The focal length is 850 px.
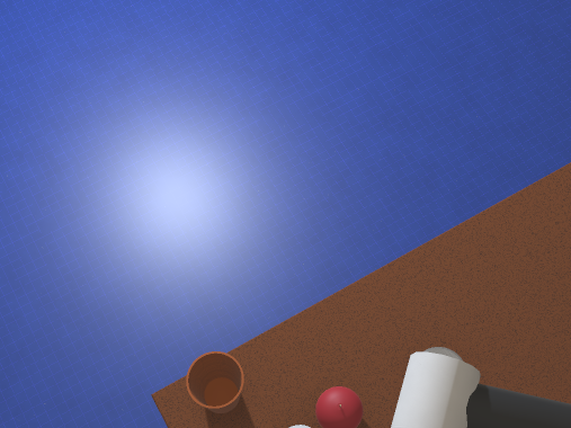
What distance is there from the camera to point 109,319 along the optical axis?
2.128 metres

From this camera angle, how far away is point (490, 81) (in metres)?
2.386

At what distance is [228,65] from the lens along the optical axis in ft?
7.933

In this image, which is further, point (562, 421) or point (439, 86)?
point (439, 86)

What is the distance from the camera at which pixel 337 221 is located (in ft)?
7.297

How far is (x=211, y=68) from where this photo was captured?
241.6cm

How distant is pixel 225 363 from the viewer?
127.8 centimetres

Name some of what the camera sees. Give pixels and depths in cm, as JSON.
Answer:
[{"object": "cup", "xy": [215, 381], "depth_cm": 133.8}]

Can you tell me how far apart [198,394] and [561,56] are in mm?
1625

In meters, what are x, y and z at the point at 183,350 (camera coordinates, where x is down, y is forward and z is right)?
(0.337, 2.093, -0.252)

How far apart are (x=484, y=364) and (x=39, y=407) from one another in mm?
1166

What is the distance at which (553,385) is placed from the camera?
1331 mm

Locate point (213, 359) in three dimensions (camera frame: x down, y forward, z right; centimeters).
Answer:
(21.8, 127.0, -10.8)

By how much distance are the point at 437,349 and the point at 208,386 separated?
1.192ft

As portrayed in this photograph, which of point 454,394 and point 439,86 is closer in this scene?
point 454,394

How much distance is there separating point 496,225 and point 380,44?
3.688ft

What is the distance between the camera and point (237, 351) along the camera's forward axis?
4.462 ft
